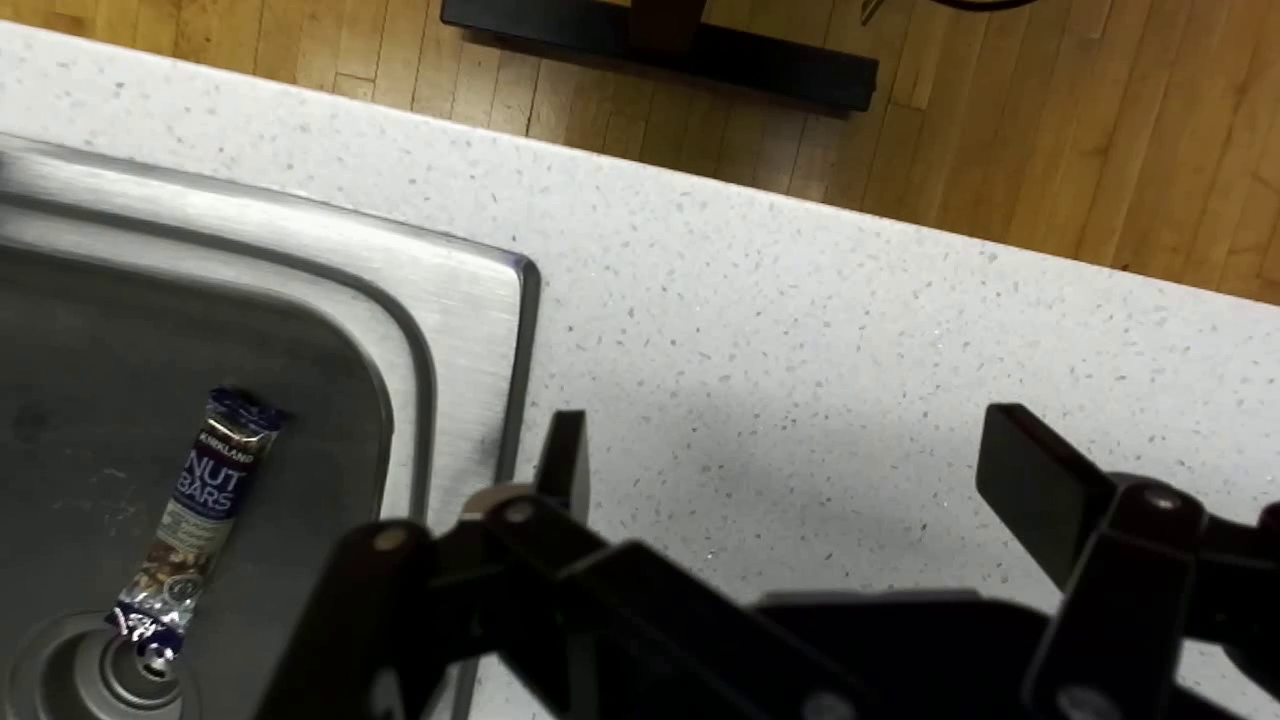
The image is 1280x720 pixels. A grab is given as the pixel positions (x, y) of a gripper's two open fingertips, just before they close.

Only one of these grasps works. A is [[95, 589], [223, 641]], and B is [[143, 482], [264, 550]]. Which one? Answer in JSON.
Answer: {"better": "B", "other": "off_balance"}

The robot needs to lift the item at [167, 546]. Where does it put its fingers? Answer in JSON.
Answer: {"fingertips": [[157, 499], [247, 542]]}

